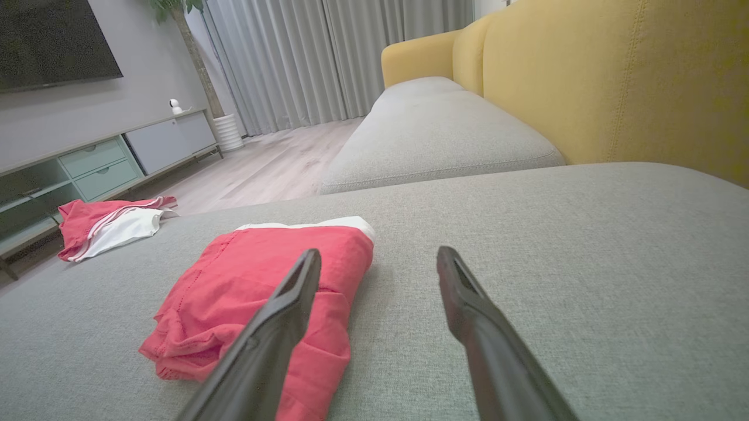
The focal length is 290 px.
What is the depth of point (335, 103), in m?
3.593
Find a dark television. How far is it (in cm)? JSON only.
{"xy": [71, 42], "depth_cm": 186.2}
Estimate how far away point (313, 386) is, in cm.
16.4
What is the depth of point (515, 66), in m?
0.911
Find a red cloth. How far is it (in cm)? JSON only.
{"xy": [224, 287], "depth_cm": 21.8}
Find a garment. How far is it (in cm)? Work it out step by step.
Pixel: (102, 225)
Edge pixels: (61, 231), (158, 227)
Span in the image = sqrt((158 - 61)**2 + (231 - 227)**2) = 97 px
Physical span ~ 15.8 cm
Distance = focal length * physical span / span in the image = 290 * 15.8 / 97 = 47.2 cm
